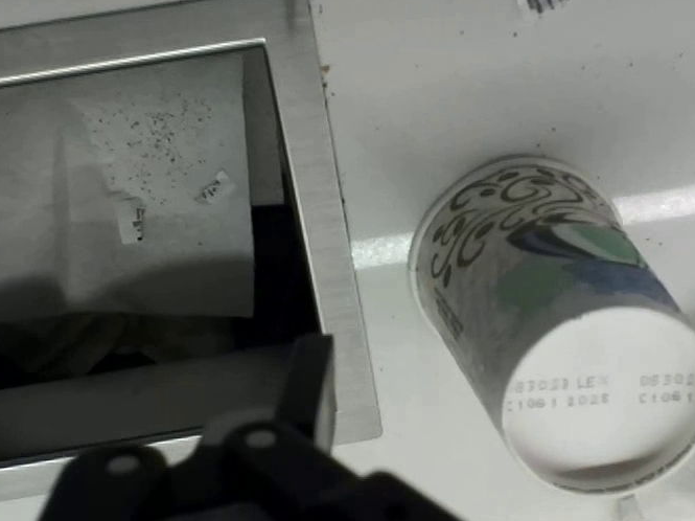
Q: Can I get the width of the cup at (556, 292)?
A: approximately 6.3 cm
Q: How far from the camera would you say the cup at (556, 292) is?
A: approximately 21.2 cm
